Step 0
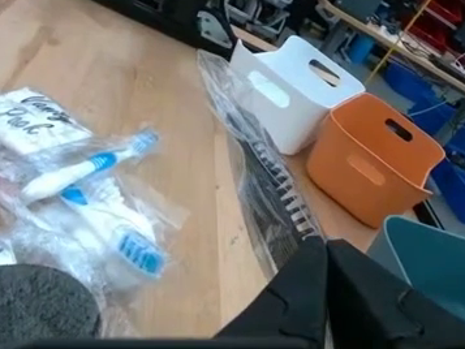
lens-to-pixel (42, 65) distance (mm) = 419
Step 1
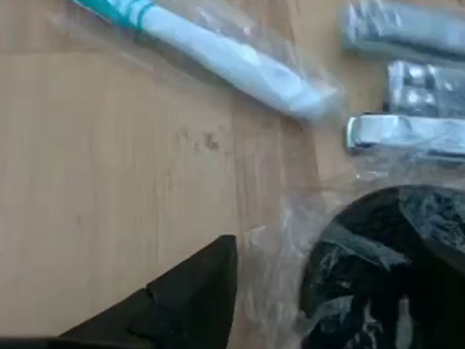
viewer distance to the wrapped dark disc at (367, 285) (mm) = 87
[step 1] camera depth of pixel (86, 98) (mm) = 117
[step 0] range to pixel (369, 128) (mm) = 602
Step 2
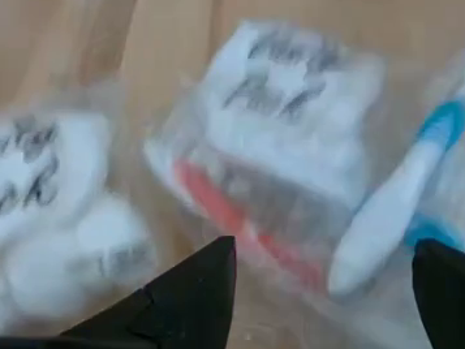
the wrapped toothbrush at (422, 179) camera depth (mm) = 115
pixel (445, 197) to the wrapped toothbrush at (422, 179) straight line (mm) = 16
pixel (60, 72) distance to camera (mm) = 203
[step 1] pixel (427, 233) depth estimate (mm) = 91
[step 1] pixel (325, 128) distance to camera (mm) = 113
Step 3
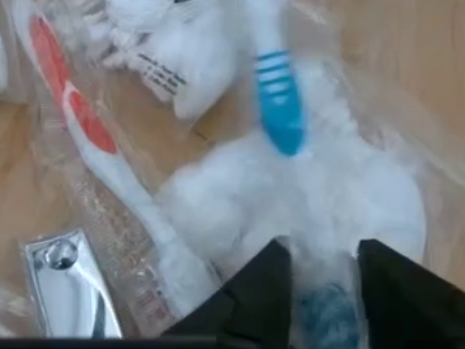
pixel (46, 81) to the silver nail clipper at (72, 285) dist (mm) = 82
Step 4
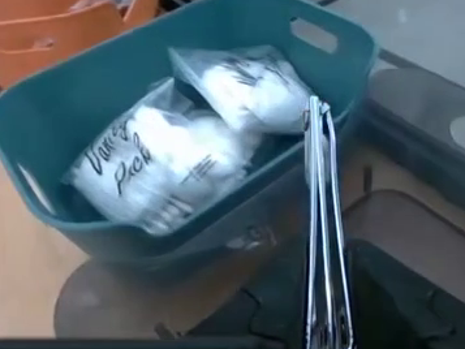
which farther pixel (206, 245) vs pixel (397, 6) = pixel (397, 6)
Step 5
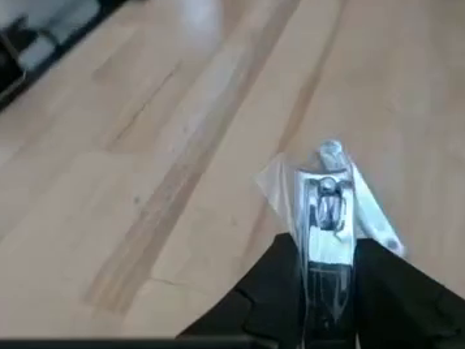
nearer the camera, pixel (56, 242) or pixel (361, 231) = pixel (361, 231)
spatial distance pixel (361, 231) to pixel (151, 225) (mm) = 116
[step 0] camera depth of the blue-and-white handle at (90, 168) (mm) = 305
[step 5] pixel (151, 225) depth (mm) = 242
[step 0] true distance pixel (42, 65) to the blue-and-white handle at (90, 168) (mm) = 170
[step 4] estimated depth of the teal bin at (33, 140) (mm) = 268
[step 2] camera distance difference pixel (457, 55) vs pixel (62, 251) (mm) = 51
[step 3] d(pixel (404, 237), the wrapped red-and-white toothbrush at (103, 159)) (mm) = 96
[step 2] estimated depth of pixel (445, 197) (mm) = 123
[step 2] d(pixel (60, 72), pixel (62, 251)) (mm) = 105
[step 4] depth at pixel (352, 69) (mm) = 260
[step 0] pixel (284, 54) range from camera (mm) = 607
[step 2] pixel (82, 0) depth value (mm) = 232
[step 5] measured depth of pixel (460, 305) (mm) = 64
